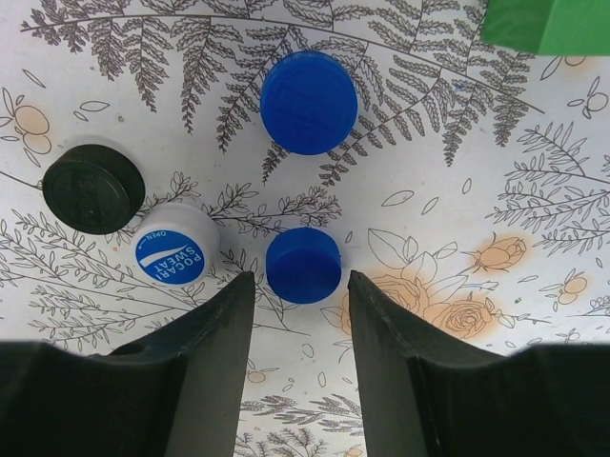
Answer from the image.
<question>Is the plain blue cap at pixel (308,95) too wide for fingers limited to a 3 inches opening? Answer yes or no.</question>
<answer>No</answer>
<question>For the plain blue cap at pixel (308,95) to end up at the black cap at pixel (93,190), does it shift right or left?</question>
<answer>Left</answer>
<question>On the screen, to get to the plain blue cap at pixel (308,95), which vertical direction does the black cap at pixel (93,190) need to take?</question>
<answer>Up</answer>
